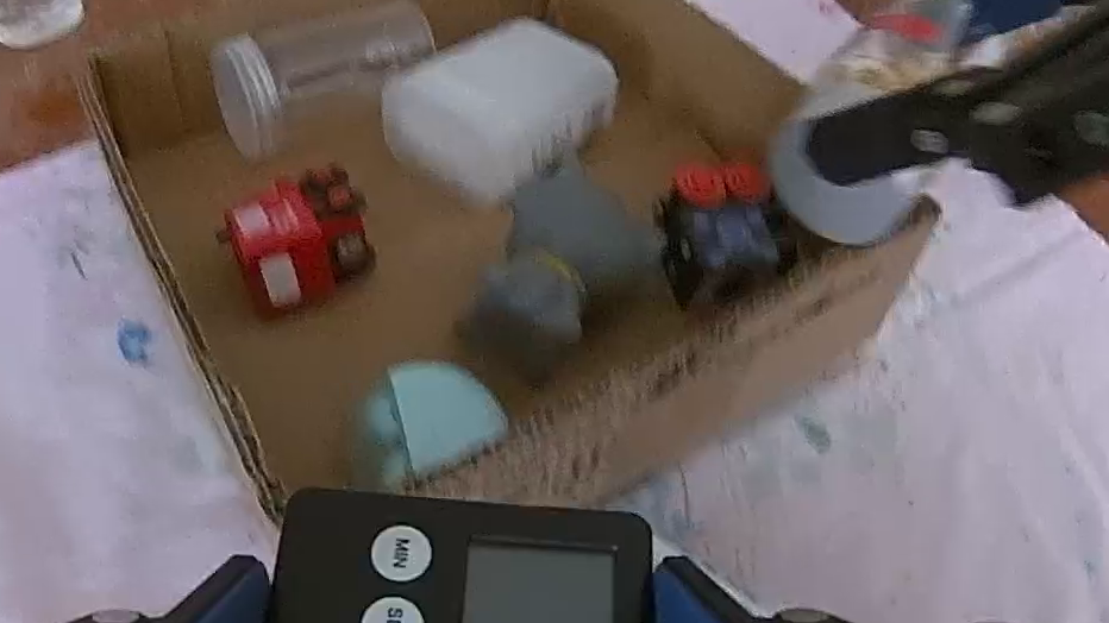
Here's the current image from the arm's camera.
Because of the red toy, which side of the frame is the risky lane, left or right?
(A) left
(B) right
(A) left
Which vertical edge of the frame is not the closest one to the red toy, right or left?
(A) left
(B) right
(B) right
